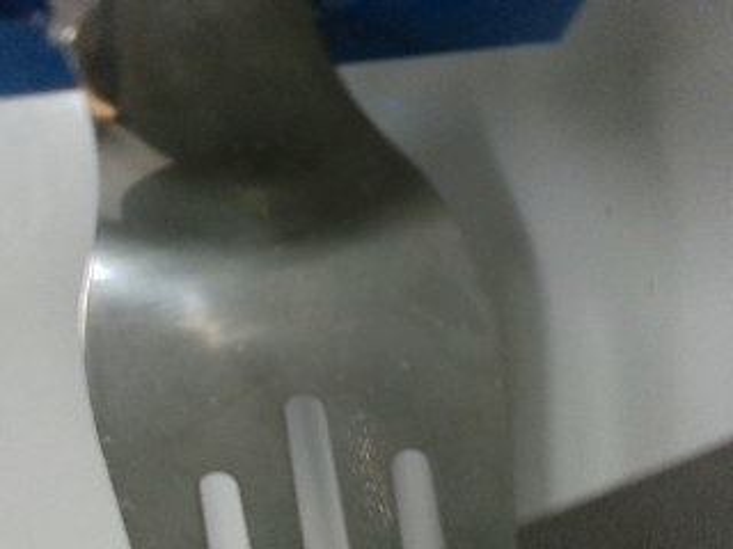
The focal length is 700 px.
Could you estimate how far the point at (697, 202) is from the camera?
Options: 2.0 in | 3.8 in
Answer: 3.8 in
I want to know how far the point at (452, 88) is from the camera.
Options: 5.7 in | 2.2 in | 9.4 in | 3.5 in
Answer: 3.5 in
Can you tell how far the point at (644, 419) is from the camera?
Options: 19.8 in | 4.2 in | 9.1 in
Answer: 4.2 in
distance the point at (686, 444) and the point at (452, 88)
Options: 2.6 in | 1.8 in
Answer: 2.6 in
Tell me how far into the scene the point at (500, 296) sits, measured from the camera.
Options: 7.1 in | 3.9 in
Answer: 3.9 in
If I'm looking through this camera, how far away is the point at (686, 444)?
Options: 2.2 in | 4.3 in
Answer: 4.3 in
